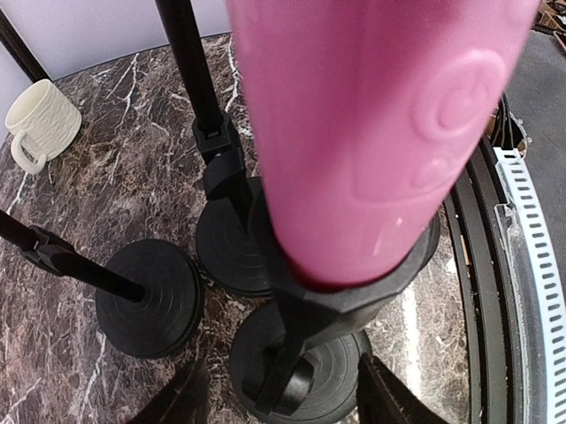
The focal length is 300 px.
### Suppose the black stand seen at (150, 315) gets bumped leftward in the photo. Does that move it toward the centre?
No.

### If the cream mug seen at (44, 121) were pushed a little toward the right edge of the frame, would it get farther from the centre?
No.

